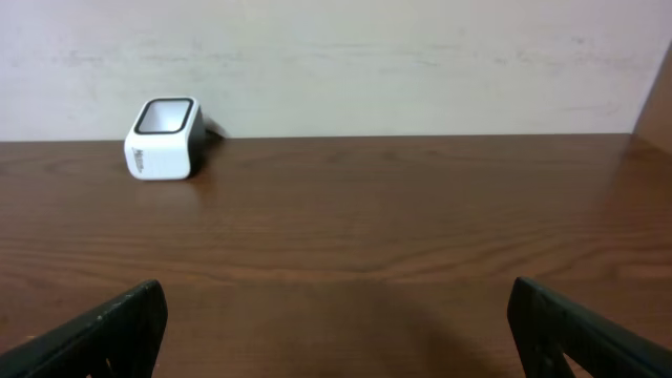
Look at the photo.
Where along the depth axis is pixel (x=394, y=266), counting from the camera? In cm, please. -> 33.2
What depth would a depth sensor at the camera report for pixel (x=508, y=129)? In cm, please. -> 59.6
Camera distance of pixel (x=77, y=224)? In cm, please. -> 40.0
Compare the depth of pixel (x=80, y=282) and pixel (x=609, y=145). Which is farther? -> pixel (x=609, y=145)
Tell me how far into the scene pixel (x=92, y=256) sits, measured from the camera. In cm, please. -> 35.2
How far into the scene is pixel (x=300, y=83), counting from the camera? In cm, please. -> 55.7
